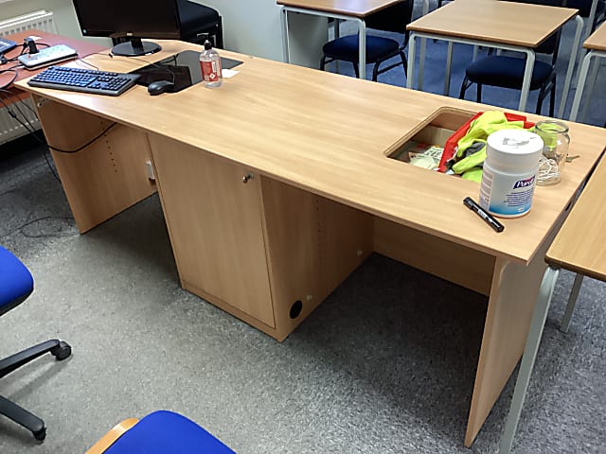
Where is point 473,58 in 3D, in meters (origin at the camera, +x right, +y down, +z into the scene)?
(1.34, -1.32, 4.15)

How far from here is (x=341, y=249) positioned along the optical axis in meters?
2.13

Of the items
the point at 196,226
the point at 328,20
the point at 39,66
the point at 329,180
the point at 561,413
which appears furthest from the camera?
the point at 328,20

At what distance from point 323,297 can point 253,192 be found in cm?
66

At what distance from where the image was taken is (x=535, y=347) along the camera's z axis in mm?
1241

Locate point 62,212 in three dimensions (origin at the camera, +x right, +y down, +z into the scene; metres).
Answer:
(-1.25, -0.08, 2.77)

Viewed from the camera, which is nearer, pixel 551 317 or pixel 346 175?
pixel 346 175

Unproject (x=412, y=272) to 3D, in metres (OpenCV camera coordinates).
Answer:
(0.47, 0.20, 2.27)

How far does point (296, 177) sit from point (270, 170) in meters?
0.08

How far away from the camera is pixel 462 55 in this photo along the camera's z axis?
183 inches

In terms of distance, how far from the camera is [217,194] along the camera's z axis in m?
1.80

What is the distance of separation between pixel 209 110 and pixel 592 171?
1193 mm

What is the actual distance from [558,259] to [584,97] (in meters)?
2.45

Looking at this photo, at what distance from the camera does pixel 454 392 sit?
5.74 feet

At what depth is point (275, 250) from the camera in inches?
69.9

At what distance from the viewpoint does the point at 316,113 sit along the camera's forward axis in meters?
1.75

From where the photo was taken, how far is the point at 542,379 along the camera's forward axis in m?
1.78

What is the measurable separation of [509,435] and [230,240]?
1.07 m

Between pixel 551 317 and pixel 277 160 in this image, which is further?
pixel 551 317

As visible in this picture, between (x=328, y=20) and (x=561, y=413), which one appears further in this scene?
(x=328, y=20)

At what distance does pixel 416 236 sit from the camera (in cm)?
221

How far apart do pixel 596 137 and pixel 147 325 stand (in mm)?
1687

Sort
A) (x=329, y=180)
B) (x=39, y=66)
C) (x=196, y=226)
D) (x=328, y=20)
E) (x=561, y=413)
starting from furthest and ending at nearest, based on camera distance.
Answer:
(x=328, y=20) > (x=39, y=66) > (x=196, y=226) > (x=561, y=413) > (x=329, y=180)
